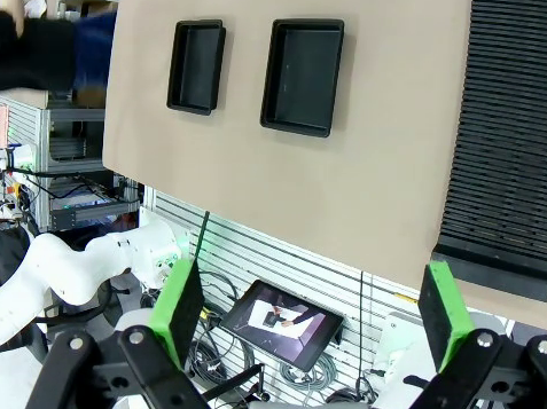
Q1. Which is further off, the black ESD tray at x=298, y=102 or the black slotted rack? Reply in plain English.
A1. That's the black ESD tray.

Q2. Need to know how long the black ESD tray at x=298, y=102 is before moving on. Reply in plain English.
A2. 19 cm.

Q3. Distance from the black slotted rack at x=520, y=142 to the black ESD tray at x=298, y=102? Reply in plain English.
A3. About 37 cm, straight-line.

